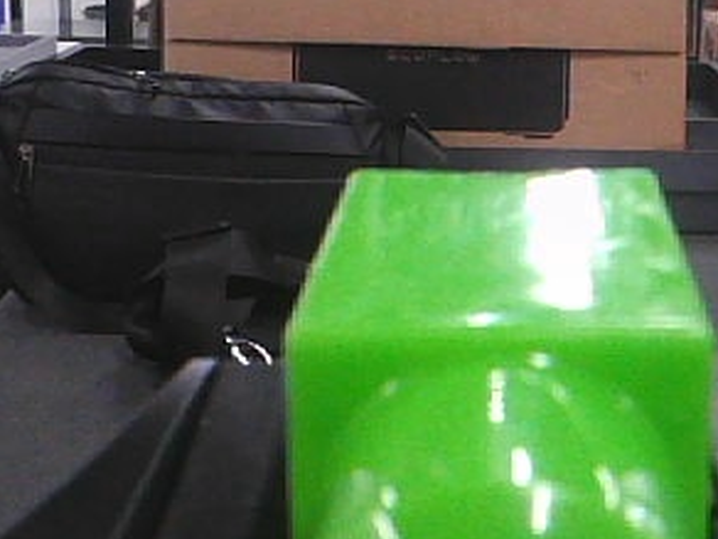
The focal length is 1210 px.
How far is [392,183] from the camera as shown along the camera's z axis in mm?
110

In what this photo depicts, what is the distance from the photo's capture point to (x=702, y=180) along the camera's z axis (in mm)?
1041

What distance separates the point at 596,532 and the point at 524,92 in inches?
38.81

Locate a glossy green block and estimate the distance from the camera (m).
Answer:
(502, 269), 0.093 m

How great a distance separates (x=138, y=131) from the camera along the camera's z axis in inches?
35.28

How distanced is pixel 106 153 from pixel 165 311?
17.5cm

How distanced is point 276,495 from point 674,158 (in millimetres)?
986

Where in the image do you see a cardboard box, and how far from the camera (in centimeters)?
(421,11), 101.9 centimeters

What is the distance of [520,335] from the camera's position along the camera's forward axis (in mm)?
85

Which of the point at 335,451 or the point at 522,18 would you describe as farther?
the point at 522,18

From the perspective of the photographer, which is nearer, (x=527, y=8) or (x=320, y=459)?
(x=320, y=459)

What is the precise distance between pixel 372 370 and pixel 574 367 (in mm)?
14

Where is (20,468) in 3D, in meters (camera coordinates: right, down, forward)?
(-0.181, 0.105, 0.712)

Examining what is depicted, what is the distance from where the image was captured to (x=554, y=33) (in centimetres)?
102.2

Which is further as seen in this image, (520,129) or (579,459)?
(520,129)

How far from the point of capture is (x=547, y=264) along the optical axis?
0.093 meters

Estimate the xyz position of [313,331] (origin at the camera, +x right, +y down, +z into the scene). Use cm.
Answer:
(-0.3, 0.4, 8.8)

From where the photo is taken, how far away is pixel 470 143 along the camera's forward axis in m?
1.052

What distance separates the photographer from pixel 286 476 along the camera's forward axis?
3.69 inches
